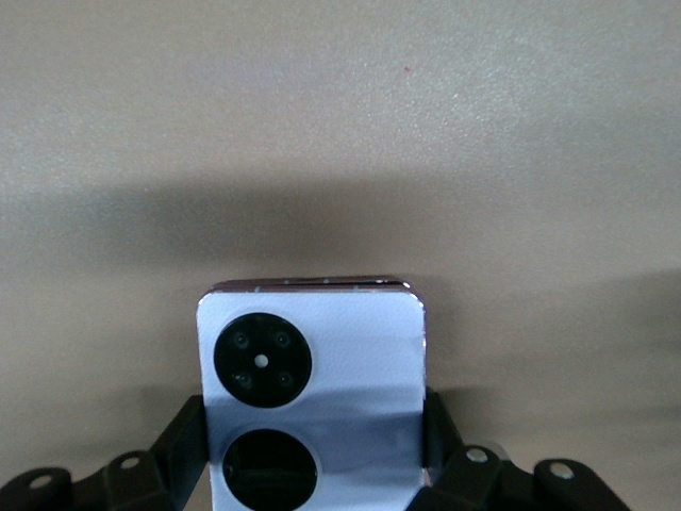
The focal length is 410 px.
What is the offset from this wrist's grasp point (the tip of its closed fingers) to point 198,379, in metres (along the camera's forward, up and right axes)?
(-0.008, 0.013, -0.044)

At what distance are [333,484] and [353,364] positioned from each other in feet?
0.13

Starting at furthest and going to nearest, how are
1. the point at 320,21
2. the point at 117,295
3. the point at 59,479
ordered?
the point at 117,295 → the point at 320,21 → the point at 59,479

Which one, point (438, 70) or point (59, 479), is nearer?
point (59, 479)

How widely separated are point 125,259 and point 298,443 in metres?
0.09

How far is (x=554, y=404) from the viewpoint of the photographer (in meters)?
0.15

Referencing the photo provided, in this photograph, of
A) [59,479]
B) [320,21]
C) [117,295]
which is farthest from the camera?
[117,295]

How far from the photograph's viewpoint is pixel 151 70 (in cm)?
13.1

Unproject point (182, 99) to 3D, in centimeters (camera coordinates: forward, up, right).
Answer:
(13.3, 5.1, -5.2)

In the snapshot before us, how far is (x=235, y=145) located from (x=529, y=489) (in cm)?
13.0

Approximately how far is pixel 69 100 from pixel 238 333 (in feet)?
0.31

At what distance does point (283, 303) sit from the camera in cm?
12.6

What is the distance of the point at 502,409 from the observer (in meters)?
0.15

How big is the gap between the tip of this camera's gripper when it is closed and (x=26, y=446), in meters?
0.12

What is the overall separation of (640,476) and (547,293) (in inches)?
3.36

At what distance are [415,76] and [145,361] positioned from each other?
0.14m

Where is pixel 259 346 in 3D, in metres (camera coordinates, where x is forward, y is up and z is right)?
(0.125, -0.027, -0.026)

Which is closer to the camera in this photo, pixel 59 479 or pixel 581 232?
pixel 59 479

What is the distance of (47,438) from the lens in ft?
0.54

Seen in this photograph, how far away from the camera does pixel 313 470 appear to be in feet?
0.42

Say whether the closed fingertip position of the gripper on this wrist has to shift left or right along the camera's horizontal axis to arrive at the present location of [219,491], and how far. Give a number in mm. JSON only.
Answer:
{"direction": "left", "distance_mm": 30}

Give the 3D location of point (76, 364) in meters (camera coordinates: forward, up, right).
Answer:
(0.156, -0.041, -0.102)

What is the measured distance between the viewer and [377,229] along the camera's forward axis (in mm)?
140

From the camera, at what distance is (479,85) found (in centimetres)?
12.9

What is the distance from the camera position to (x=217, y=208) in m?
0.14

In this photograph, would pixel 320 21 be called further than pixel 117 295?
No
